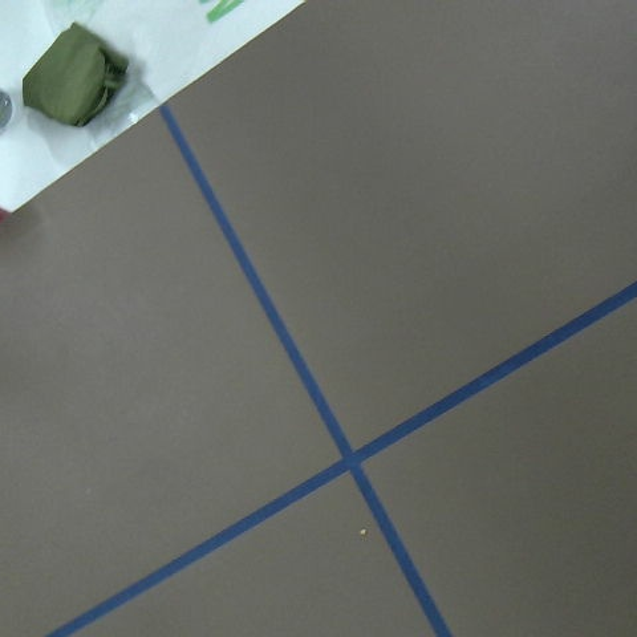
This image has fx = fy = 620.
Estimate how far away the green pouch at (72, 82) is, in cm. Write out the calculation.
Actual size ≈ 11.2 cm
Opposite edges: (45, 116), (105, 43)
Apparent size = √((105 − 45)² + (116 − 43)²) = 94 px
Depth = focal length × actual size / apparent size = 620 × 11.2 / 94 = 73.9 cm
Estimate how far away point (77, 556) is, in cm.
51.7
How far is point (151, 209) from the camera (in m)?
0.579
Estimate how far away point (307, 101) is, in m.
0.558
